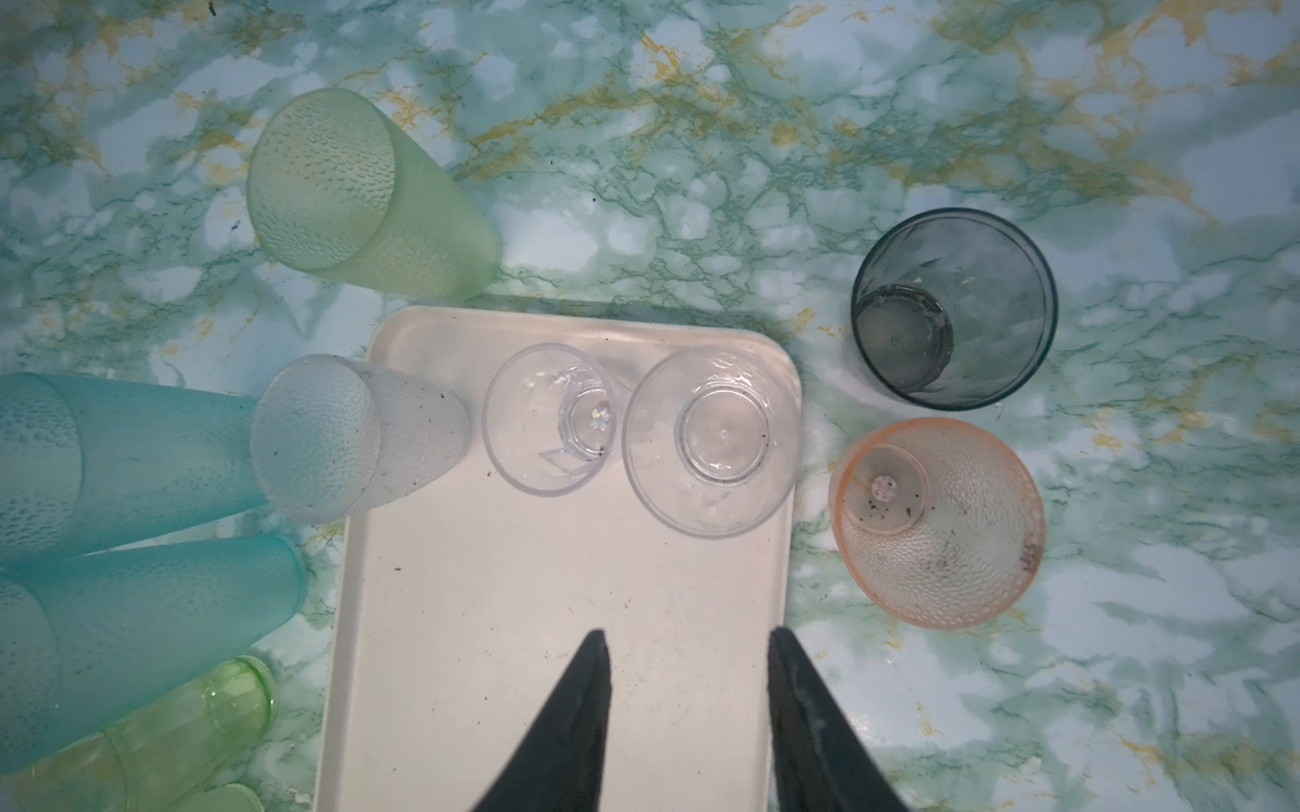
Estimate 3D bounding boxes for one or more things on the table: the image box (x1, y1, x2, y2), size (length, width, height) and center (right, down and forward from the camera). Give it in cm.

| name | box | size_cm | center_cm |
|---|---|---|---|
| light green cup | [247, 88, 500, 301] | [7.5, 7.4, 9.8] | [-13.3, -9.3, 25.6] |

